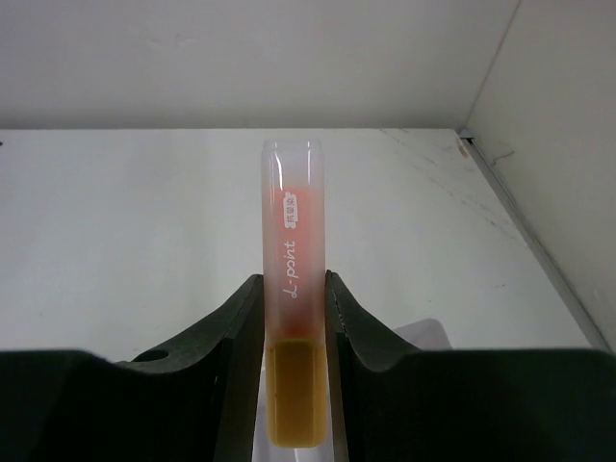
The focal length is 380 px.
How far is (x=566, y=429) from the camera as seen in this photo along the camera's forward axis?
2.9cm

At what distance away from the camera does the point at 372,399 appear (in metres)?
0.050

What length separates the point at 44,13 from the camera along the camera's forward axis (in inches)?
16.82

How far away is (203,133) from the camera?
1.759 ft

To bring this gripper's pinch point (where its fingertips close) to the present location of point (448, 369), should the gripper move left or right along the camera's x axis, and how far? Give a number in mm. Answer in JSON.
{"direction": "right", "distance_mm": 17}

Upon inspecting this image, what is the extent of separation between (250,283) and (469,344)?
1.039ft

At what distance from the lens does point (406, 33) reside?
0.519 metres

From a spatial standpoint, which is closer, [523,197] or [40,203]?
[40,203]

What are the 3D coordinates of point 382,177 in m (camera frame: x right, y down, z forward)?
(0.099, -0.077, 0.520)

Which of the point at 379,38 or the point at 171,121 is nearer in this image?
the point at 379,38

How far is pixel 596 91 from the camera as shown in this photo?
403 millimetres

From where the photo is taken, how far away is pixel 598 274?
0.414 m

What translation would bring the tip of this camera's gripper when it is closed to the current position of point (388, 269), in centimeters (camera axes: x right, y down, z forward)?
(9.2, 2.0, 27.4)

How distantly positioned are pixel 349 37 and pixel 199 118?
9.50 inches

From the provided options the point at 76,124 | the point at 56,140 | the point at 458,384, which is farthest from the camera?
the point at 76,124

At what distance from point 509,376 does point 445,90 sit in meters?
0.647

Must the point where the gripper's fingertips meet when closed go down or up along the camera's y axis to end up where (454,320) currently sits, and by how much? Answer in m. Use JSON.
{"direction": "down", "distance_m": 0.071}

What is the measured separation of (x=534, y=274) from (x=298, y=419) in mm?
404

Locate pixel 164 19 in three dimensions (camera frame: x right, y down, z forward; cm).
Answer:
(-17.5, -25.7, 45.2)

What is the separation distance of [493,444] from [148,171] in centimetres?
50.5

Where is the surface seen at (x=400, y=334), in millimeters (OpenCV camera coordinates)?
(59, 66, 248)

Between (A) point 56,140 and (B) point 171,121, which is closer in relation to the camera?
(A) point 56,140

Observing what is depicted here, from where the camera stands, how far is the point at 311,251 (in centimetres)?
13.7

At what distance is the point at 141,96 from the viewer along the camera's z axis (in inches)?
20.42

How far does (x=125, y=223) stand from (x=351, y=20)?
37.9 cm

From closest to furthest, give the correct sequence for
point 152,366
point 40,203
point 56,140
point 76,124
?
point 152,366 → point 40,203 → point 56,140 → point 76,124

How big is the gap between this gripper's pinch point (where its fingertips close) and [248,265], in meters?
0.264
